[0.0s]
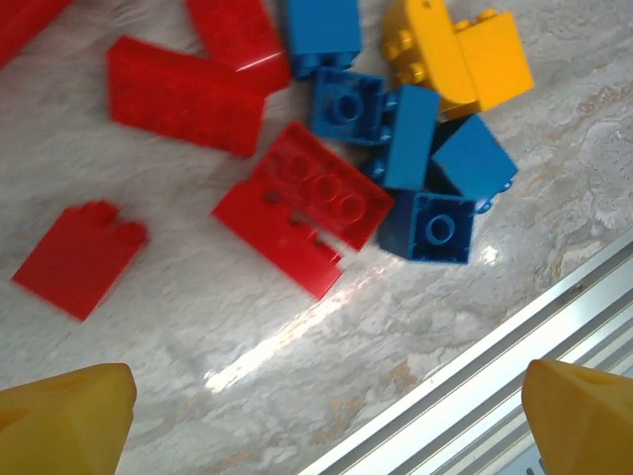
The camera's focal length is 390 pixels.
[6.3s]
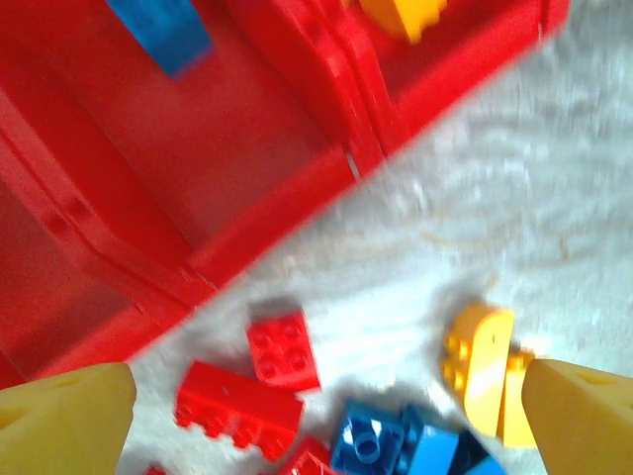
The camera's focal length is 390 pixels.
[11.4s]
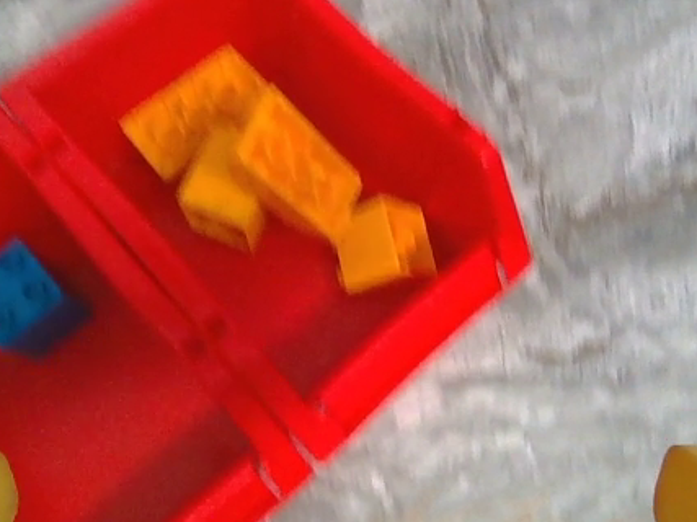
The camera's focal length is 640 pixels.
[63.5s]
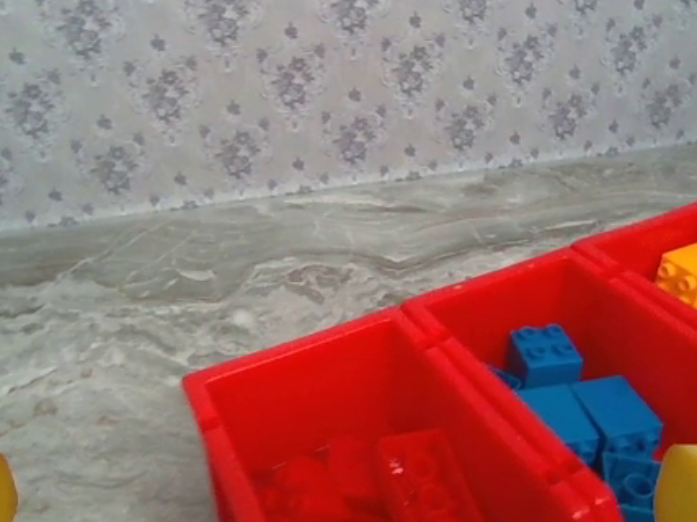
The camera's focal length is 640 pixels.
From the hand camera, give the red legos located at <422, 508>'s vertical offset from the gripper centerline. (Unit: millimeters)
145mm down.
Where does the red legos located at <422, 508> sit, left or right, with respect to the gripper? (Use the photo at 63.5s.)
Right.
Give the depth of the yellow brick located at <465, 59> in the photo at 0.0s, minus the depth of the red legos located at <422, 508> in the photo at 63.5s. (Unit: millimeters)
-88mm.
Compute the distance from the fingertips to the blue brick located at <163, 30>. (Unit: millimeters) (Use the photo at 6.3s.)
181mm.
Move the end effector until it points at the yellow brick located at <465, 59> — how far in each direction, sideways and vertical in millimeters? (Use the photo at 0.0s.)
65mm to the right, 69mm up.
